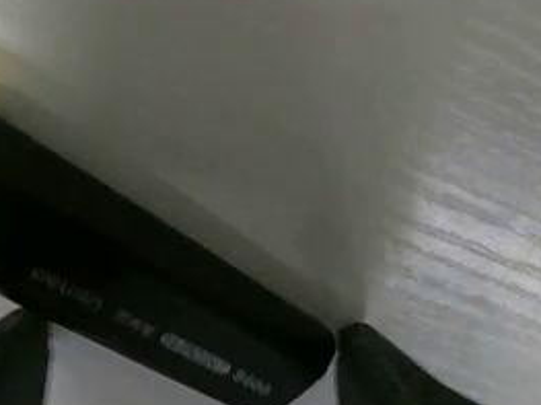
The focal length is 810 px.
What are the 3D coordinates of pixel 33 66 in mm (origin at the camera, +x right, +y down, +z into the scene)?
(-35, -20, 119)

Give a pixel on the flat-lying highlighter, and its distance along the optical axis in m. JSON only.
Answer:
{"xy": [77, 272], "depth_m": 0.128}

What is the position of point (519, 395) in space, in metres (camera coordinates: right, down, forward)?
(0.049, 0.038, 0.160)

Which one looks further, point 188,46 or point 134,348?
point 134,348

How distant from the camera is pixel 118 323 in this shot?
0.135 m

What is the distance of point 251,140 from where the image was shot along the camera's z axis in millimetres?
127

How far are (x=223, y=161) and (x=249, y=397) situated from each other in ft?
0.153

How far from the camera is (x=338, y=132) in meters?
0.126

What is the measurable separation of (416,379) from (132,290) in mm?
48

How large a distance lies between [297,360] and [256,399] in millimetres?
12

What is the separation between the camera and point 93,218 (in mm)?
125

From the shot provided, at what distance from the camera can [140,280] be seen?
13.0cm

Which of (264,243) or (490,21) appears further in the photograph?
(264,243)

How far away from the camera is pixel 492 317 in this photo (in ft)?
0.486

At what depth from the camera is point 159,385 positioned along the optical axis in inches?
6.20

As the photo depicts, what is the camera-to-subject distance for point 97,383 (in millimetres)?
157

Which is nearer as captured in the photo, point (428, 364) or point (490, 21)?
point (490, 21)
